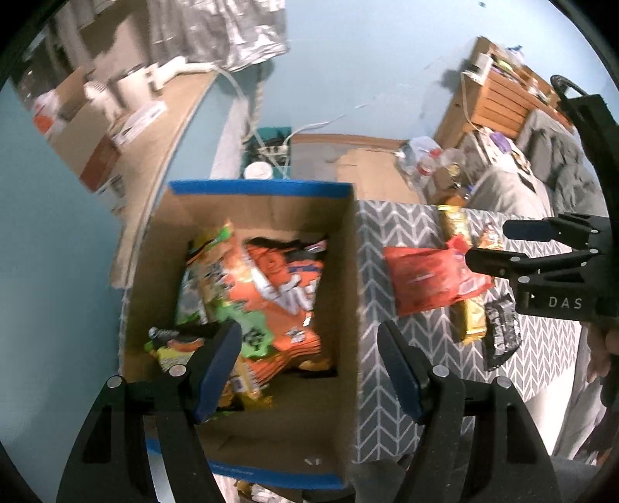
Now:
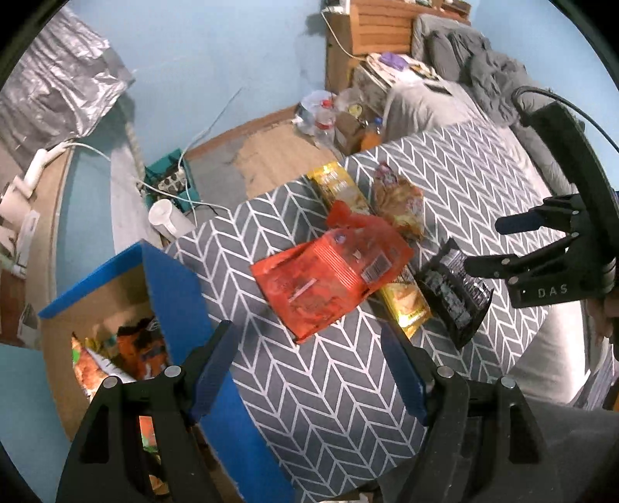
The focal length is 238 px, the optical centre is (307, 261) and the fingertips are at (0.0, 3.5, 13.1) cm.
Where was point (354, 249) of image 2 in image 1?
[463, 267]
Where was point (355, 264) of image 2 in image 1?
[459, 276]
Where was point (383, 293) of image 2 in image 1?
[464, 304]
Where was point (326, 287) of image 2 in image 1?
[439, 282]
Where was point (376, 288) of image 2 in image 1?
[462, 298]
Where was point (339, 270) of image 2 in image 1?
[450, 275]
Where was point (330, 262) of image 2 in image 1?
[448, 267]
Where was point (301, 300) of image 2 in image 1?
[418, 284]
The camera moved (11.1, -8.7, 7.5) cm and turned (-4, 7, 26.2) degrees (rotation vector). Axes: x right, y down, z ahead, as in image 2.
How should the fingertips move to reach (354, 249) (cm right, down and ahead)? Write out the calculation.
Match in image 1: (463, 267)
Lens distortion: too large to triangulate
Depth by eye ≈ 21.6 cm
Right of the camera = (x − centre x) × depth / focal length = (354 − 307) × 21.6 / 238 = 4.3 cm
Down from the camera = (y − centre y) × depth / focal length = (249 − 261) × 21.6 / 238 = -1.1 cm
From the fingertips = (right, down, depth) − fingertips = (4.3, -1.1, 21.6) − (0.0, 3.5, 13.1) = (4.3, -4.6, 8.5) cm
Would closing now pinch that exact spot? no
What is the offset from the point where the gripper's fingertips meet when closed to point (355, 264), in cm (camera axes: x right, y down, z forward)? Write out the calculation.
Match in image 1: (459, 276)
Lens distortion: too large to triangulate
Depth by eye ≈ 21.8 cm
Right of the camera = (x − centre x) × depth / focal length = (355 − 307) × 21.8 / 238 = 4.4 cm
Down from the camera = (y − centre y) × depth / focal length = (264 − 261) × 21.8 / 238 = 0.3 cm
From the fingertips = (right, down, depth) − fingertips = (4.4, 0.3, 21.8) − (0.0, 3.5, 13.1) = (4.4, -3.2, 8.7) cm
Would closing now pinch that exact spot? no
